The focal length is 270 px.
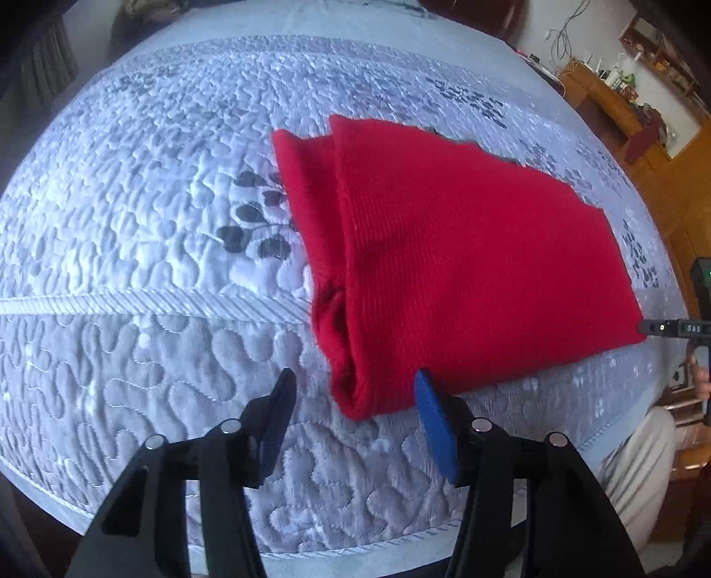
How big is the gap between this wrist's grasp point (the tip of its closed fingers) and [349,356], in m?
0.009

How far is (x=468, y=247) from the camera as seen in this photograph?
0.581 feet

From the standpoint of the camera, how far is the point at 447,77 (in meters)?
0.417

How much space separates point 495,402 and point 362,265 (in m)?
0.129

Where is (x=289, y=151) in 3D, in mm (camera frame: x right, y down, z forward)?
(-50, -116, 183)

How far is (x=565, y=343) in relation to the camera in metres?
0.169

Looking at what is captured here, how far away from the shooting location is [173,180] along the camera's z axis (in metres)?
0.172

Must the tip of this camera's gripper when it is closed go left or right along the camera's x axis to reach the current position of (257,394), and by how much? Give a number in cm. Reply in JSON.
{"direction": "left", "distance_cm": 5.1}

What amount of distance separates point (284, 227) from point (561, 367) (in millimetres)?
259

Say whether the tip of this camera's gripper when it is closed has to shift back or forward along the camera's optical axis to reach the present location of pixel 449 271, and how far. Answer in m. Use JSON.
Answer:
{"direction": "forward", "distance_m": 0.033}

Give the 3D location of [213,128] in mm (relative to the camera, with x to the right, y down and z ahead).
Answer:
(-146, -180, 211)

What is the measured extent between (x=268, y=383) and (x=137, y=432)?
0.289ft

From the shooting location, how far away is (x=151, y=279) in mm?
138

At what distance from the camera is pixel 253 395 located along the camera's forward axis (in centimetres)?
13.1

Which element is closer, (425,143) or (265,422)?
(265,422)

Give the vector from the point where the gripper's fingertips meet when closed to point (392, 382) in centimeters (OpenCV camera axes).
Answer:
(1.9, 0.5, 0.0)

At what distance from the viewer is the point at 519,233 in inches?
7.85

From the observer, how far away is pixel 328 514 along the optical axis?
117 mm

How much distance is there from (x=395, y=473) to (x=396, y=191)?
186 mm

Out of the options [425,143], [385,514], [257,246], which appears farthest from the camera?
[425,143]

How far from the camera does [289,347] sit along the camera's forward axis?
0.480 feet

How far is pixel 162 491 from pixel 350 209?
0.172 metres

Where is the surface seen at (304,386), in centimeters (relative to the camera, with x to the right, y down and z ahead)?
(-2.7, 4.5, 14.1)

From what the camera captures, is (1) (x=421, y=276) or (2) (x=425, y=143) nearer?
(1) (x=421, y=276)

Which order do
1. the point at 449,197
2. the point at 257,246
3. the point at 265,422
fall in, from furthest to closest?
the point at 449,197 > the point at 257,246 > the point at 265,422

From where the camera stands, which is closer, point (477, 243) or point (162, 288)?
point (162, 288)

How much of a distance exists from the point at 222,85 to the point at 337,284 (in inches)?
13.56
